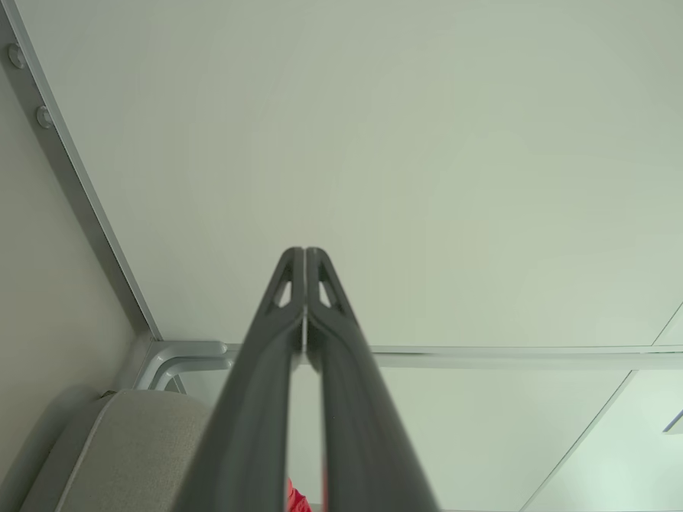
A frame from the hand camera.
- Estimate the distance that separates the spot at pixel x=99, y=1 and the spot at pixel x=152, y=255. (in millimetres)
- Around 449mm.
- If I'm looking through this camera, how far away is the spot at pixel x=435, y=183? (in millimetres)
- Around 624mm.
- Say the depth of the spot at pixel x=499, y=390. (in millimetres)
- Around 978mm.
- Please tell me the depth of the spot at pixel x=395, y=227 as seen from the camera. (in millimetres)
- Around 682mm.
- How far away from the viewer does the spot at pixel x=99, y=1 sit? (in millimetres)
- Around 435mm.
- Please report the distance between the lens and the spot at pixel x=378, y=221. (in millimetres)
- Around 674mm.
